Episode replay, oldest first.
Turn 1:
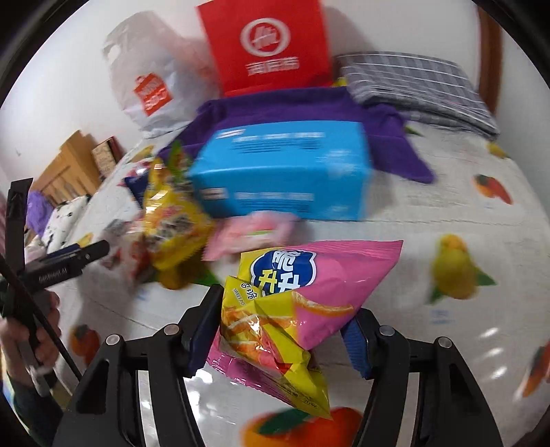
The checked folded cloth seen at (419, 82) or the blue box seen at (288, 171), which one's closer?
the blue box
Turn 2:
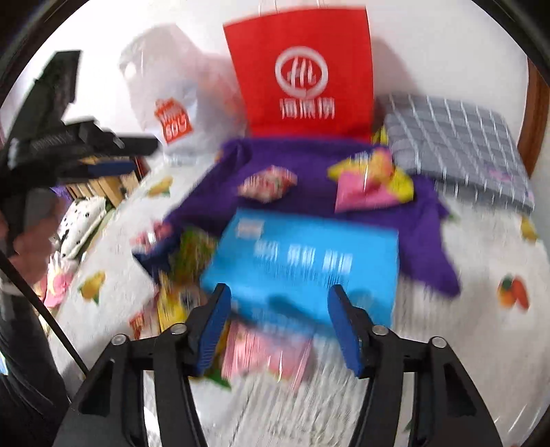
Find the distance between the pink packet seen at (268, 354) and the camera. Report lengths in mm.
154 millimeters
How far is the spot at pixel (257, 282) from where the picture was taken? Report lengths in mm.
156 millimeters
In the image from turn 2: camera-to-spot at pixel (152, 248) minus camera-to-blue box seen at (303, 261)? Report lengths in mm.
47 millimeters
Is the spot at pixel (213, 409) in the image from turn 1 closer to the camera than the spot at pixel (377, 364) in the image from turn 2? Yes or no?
no
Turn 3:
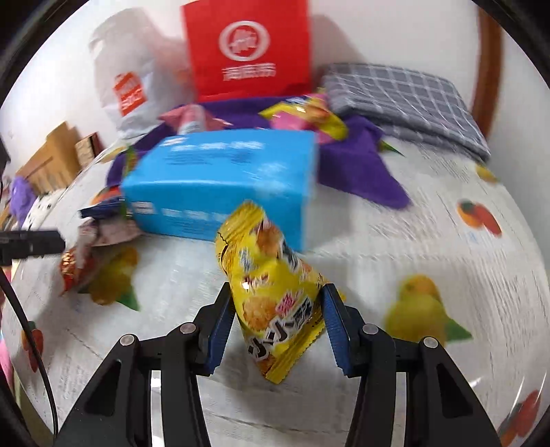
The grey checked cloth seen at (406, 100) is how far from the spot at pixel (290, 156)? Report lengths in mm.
335 millimeters
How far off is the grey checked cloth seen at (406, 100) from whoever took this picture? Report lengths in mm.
281 millimeters
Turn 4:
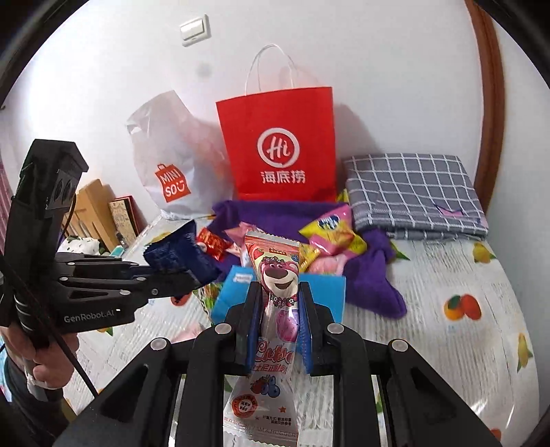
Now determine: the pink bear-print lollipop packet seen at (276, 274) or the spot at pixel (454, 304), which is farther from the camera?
the spot at pixel (454, 304)
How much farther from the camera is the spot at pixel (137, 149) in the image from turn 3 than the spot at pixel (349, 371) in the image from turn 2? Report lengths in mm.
101 millimeters
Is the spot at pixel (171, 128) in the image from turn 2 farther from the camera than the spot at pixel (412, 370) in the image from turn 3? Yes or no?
yes
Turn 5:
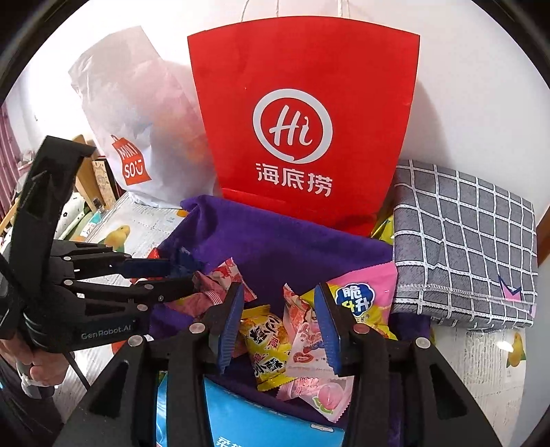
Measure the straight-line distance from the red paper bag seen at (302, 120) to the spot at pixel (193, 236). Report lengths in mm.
212 millimeters
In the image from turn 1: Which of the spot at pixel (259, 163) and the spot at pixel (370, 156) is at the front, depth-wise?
the spot at pixel (259, 163)
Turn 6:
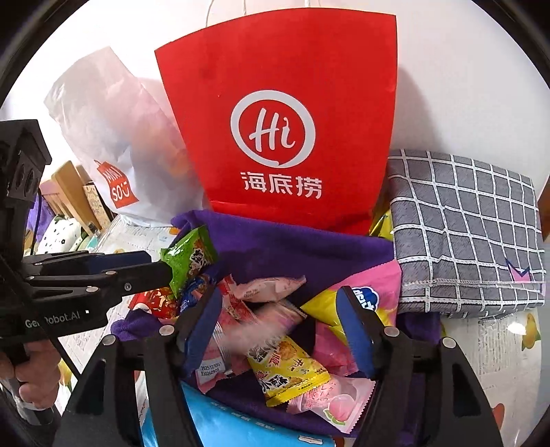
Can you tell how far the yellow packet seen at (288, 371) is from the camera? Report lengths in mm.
148 millimeters
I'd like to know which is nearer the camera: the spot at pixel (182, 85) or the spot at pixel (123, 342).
the spot at pixel (123, 342)
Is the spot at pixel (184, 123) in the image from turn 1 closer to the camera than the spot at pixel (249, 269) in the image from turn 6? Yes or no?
no
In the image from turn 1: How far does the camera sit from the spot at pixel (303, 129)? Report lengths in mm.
175 millimeters
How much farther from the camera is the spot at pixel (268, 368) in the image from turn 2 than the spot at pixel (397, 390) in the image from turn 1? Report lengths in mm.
104 millimeters
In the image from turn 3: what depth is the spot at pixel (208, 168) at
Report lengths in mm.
131 millimeters
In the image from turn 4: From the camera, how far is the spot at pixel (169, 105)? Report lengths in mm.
346 millimeters
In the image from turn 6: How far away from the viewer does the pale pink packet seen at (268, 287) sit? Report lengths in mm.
206 millimeters
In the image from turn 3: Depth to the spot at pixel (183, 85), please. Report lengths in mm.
332 millimeters
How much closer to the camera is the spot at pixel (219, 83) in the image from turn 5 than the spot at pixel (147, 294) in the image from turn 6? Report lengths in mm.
33 millimeters
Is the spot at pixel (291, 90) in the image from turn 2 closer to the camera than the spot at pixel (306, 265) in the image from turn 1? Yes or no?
no
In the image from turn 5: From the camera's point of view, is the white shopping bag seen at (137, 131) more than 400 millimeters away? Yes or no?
no
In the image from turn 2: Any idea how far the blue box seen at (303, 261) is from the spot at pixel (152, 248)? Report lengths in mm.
167 millimeters
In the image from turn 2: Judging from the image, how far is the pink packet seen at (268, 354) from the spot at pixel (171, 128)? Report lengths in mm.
443 millimeters
